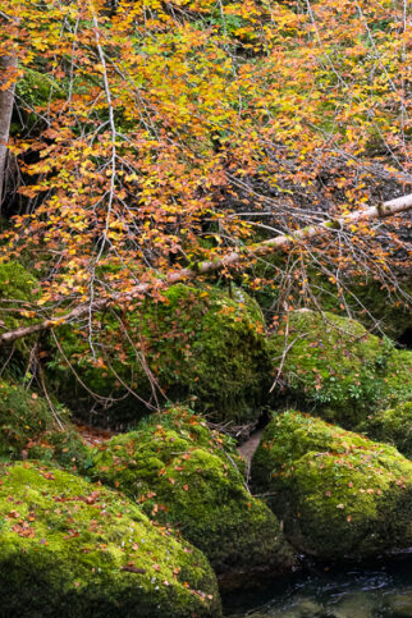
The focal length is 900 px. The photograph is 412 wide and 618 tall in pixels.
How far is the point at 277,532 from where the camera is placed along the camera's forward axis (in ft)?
26.0

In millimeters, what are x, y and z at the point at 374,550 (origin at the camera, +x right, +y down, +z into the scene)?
(1482, 2126, 7913)

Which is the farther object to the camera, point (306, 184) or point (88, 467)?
point (306, 184)

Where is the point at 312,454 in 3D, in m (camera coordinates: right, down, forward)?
(1.00, 1.36, 8.39)

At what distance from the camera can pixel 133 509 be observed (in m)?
7.37

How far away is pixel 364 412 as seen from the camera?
31.7 feet

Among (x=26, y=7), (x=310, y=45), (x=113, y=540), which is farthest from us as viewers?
(x=310, y=45)

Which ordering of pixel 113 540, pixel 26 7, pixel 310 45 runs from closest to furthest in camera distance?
pixel 113 540, pixel 26 7, pixel 310 45

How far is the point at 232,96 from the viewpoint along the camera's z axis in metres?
9.08

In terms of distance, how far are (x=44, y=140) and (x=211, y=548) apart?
18.4ft

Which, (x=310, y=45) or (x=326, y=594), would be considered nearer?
(x=326, y=594)

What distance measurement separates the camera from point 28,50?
8313mm

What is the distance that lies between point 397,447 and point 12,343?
396 centimetres

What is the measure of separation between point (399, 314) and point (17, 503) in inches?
236

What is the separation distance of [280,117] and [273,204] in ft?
4.56

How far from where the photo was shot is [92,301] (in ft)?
19.7

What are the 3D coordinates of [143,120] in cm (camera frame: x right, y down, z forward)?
(-48, -146, 704)

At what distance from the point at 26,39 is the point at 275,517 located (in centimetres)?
487

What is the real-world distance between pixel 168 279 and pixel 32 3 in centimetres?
279

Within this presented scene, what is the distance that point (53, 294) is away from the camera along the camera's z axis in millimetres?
7358

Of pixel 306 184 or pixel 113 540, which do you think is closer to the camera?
pixel 113 540

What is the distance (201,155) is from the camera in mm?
8498

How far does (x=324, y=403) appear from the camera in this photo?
31.8 feet
